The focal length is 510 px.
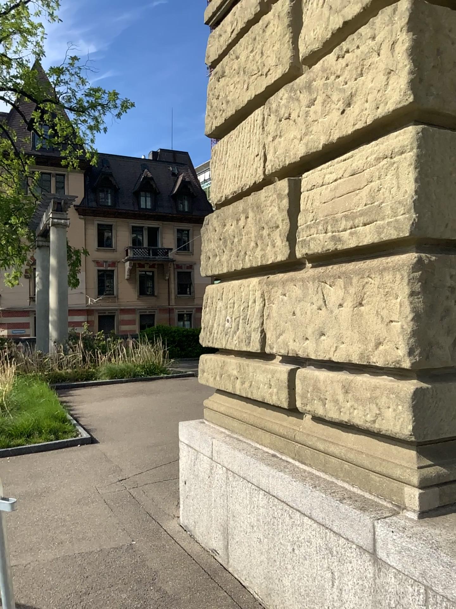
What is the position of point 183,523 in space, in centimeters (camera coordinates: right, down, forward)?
(-31, 158, 357)

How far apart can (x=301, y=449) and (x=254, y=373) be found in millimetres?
570

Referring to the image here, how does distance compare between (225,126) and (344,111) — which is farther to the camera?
(225,126)

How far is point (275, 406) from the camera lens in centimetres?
282

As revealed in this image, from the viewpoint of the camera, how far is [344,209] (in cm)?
231

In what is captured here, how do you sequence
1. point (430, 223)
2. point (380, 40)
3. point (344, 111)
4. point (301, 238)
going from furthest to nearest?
1. point (301, 238)
2. point (344, 111)
3. point (380, 40)
4. point (430, 223)

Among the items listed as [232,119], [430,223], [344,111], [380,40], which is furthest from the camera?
[232,119]

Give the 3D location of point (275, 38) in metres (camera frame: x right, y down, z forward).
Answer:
(0.27, -1.43, 2.81)

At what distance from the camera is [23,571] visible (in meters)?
3.07

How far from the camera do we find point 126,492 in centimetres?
434

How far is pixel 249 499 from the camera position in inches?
108

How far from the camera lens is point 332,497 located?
2.20m

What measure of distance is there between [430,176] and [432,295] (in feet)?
1.54

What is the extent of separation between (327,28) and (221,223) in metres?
1.36

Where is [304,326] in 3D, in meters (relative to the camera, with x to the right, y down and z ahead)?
(0.38, 0.14, 2.52)

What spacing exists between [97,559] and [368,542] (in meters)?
2.00

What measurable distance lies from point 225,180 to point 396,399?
6.49ft

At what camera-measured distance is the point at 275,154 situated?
9.23 feet

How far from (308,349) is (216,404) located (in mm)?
1178

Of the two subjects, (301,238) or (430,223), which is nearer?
(430,223)

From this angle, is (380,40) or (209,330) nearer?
(380,40)

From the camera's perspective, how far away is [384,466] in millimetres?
2066

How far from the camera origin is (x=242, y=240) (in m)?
3.14
